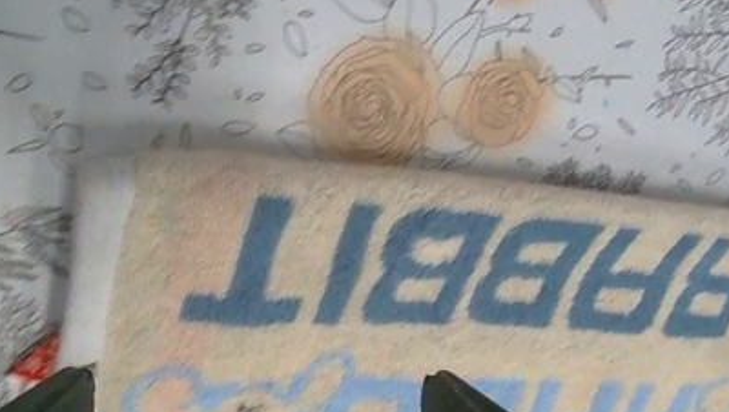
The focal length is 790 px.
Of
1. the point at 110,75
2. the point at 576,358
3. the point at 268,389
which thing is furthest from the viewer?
the point at 576,358

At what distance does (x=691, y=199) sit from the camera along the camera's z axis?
0.947ft

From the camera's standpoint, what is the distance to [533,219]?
0.26m

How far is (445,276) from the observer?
25.2cm

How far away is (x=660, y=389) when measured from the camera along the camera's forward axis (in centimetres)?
31.7

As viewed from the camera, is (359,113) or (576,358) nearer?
(359,113)

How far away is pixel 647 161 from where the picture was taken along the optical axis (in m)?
0.27

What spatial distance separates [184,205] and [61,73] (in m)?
0.05

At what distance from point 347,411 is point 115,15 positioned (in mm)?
146

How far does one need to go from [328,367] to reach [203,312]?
1.94 inches

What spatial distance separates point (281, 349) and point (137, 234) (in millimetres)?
61

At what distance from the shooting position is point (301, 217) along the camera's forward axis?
0.740ft

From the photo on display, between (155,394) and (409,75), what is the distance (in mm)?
120

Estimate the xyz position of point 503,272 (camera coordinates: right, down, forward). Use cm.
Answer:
(4.4, 2.2, 26.1)

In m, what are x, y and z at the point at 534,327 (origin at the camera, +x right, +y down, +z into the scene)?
(0.058, 0.042, 0.277)

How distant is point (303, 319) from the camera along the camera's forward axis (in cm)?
24.1

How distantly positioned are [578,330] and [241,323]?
125 mm

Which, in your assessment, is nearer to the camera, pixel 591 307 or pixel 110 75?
pixel 110 75

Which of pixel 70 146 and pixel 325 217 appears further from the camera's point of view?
pixel 325 217

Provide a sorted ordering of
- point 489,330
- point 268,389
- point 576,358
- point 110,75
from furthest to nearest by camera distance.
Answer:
point 576,358, point 489,330, point 268,389, point 110,75

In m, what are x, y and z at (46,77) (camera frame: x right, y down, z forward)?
(-0.079, -0.032, 0.190)

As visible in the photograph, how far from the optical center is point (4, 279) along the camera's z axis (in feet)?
0.66

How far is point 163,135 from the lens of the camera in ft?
0.68
